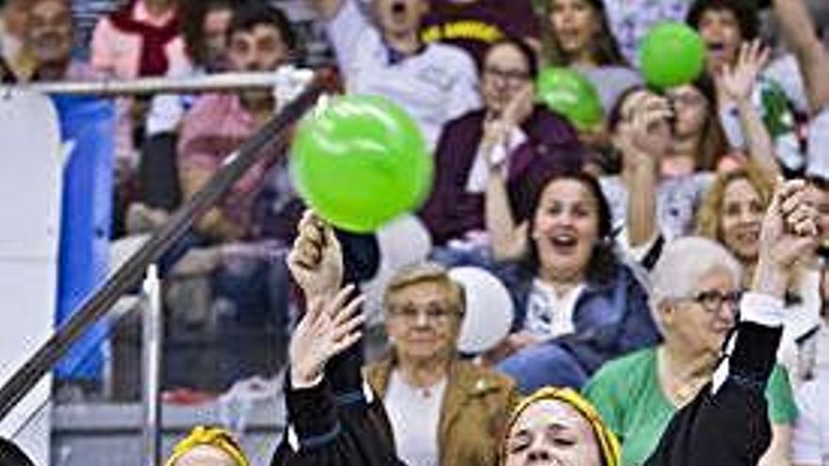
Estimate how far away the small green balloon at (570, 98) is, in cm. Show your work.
Edges: (539, 72), (604, 118)
Real size ≈ 31.9 cm
Size in pixels = √((604 − 539)² + (118 − 72)²) = 80 px
Focal length ≈ 5610 px
Distance = focal length × real size / size in pixels = 5610 × 31.9 / 80 = 2237.0 cm
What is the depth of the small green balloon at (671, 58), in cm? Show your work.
Edges: (670, 20), (670, 87)
Real size ≈ 25.0 cm
Size in pixels = 87 − 20 = 67 px
Distance = focal length × real size / size in pixels = 5610 × 25.0 / 67 = 2093.3 cm
